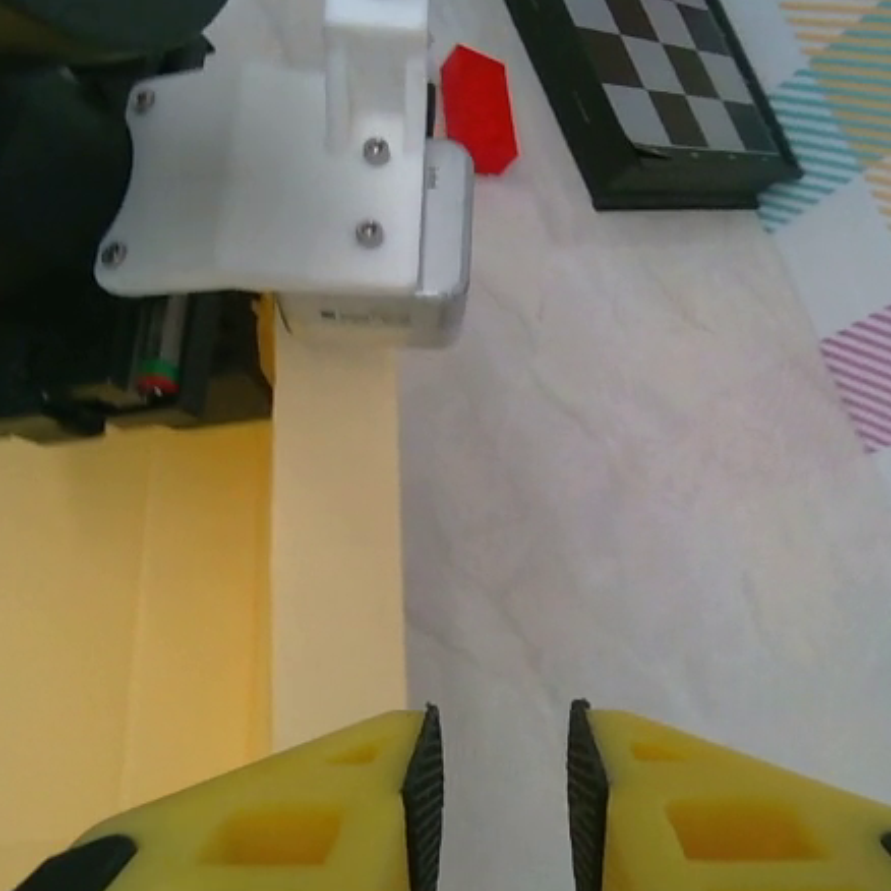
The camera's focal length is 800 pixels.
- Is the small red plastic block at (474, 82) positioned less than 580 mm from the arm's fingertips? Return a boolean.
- true
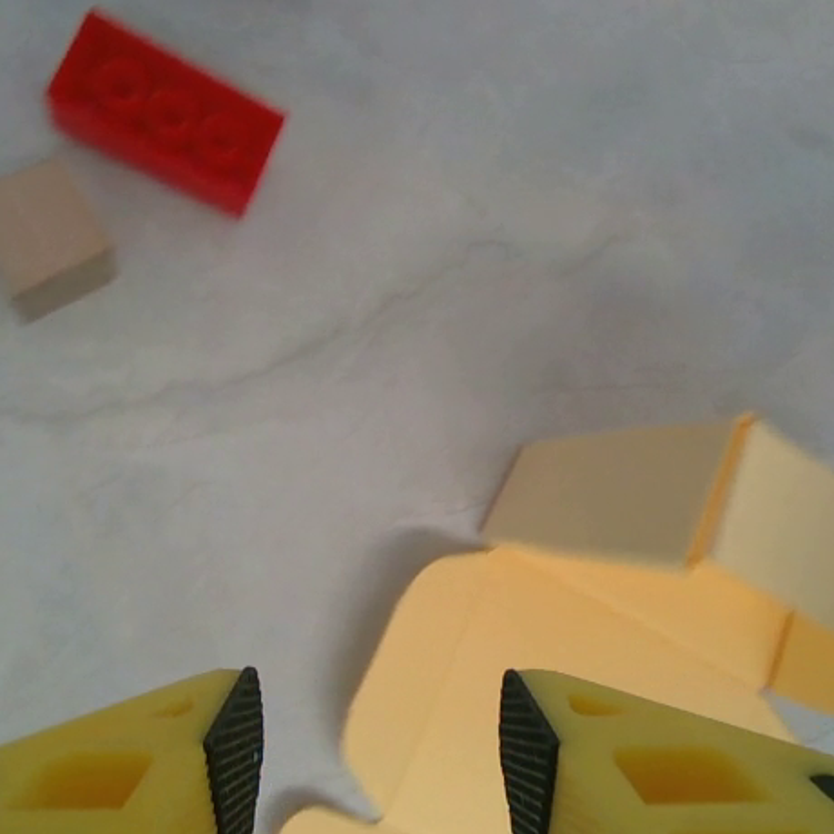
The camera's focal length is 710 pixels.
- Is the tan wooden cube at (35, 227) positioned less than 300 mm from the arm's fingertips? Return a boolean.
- true
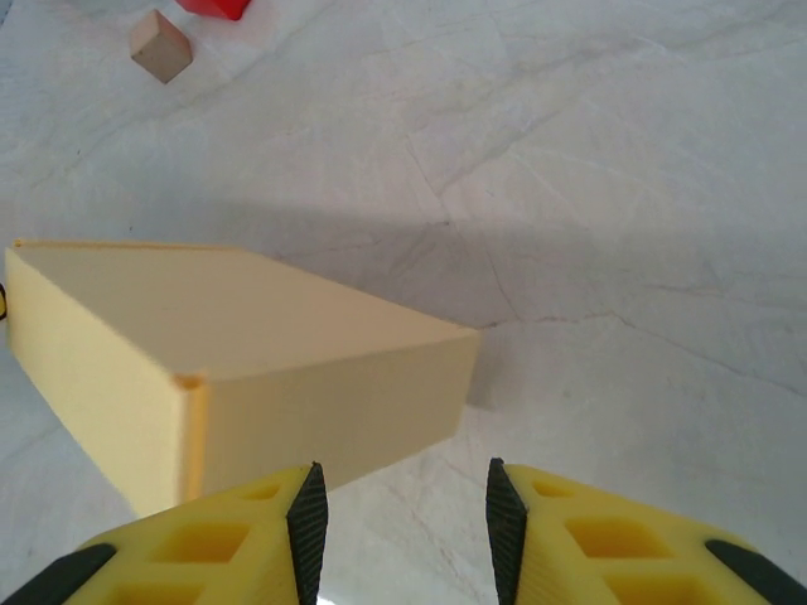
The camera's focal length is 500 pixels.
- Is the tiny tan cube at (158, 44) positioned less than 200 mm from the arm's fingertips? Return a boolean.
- false
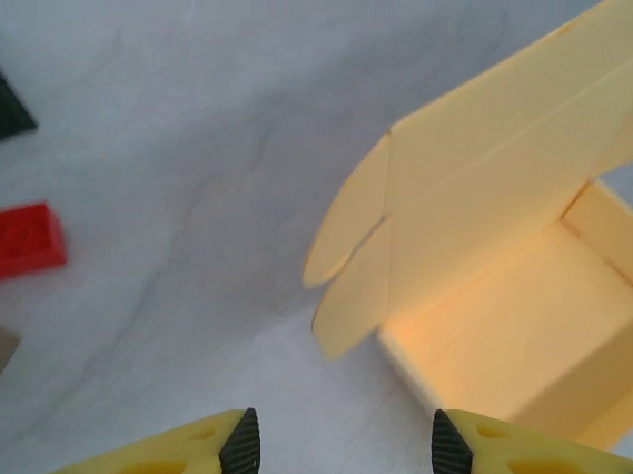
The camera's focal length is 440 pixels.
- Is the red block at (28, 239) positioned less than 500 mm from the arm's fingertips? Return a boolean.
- true
